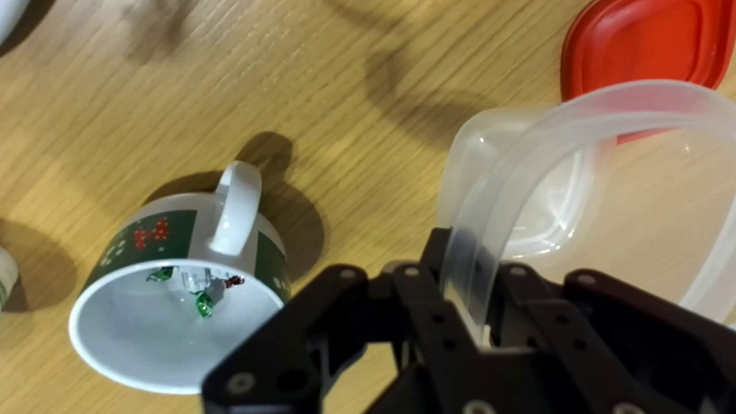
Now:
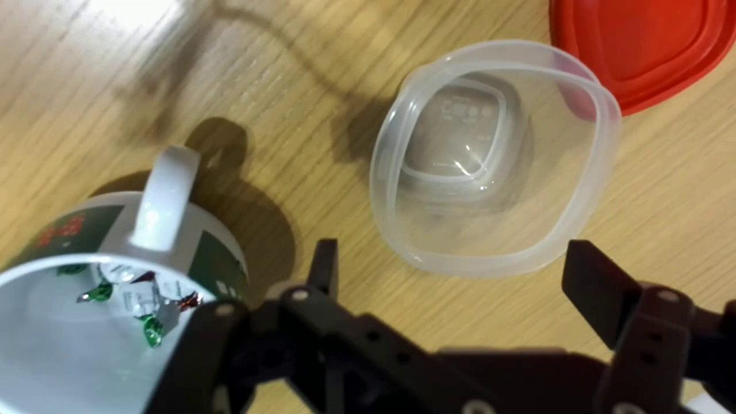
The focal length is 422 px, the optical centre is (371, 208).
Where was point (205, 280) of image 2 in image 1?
[265, 278]
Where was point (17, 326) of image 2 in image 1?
[108, 302]
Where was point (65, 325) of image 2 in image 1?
[137, 298]
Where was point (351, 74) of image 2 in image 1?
[386, 100]
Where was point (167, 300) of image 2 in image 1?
[214, 278]
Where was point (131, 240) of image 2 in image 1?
[211, 246]
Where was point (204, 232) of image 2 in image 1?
[259, 233]
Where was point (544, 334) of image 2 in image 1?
hidden
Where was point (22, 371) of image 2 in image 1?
[111, 336]
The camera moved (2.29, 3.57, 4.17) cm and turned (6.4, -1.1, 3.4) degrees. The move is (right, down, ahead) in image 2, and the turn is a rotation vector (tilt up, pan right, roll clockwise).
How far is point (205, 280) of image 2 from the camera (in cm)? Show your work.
Match in image 1: (265, 278)
Lens distortion: small
Without the rotation = (265, 278) rotated by (-6.4, 1.1, -3.4) degrees = (277, 333)
Parallax in x = 277 - 205 = 72 px
Pixels from centre = 277 - 371 = -94 px
Depth = (focal length * move right - pixels from centre * move ahead) / parallax = (422 * 2.29 - (-94) * 4.17) / 72 = (966.38 - (-391.98)) / 72 = 1358.36 / 72 = 18.9 cm
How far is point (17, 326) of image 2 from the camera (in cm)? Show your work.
Match in image 1: (108, 302)
Lens distortion: small
Without the rotation = (108, 302) rotated by (-6.4, 1.1, -3.4) degrees = (118, 367)
Parallax in x = 118 - 17 = 101 px
Pixels from centre = 118 - 371 = -253 px
Depth = (focal length * move right - pixels from centre * move ahead) / parallax = (422 * 2.29 - (-253) * 4.17) / 101 = (966.38 - (-1055.01)) / 101 = 2021.39 / 101 = 20.0 cm
